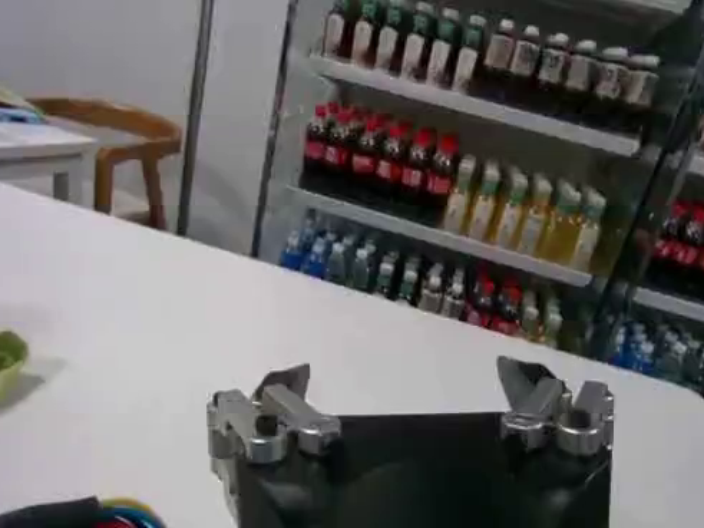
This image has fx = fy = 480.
* **the desk at (146, 289) or the spot at (604, 300) in front:** The desk at (146, 289)
* **excess range of the spot at (562, 184) relative to the spot at (359, 294):** 65.2 cm
* **distance from camera to the spot at (496, 134):** 154.4 cm
* **distance camera to the spot at (610, 233):** 119.0 cm
